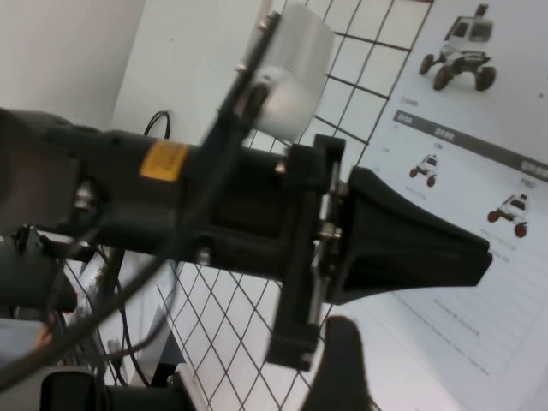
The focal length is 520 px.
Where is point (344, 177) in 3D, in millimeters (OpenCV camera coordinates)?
(64, -35, 462)

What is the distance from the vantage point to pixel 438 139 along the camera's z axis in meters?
0.377

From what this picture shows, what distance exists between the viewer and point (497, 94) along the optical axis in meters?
0.344

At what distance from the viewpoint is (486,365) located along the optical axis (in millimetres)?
315

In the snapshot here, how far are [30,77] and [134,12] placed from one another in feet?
0.895

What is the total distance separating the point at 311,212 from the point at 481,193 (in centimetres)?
16.5

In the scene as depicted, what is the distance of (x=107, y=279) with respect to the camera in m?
0.874

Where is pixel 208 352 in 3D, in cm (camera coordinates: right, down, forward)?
(-7.4, 15.8, 60.6)

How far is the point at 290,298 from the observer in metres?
0.205

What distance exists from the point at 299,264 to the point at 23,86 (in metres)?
1.152

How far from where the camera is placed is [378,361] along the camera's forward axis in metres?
0.387

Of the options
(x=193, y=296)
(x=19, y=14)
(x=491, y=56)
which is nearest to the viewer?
(x=491, y=56)

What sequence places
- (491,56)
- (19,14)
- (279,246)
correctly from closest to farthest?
1. (279,246)
2. (491,56)
3. (19,14)

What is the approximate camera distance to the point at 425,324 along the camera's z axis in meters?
0.358

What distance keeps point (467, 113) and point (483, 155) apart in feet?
0.118

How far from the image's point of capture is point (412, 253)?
23.4cm

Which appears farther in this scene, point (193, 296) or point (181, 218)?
point (193, 296)

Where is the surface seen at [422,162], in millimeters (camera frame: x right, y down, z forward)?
(111, -41, 386)

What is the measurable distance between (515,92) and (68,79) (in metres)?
1.093

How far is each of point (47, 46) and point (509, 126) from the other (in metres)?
1.088

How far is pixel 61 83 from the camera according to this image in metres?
1.197

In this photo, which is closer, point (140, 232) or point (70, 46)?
point (140, 232)

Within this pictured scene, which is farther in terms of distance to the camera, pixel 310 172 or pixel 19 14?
pixel 19 14
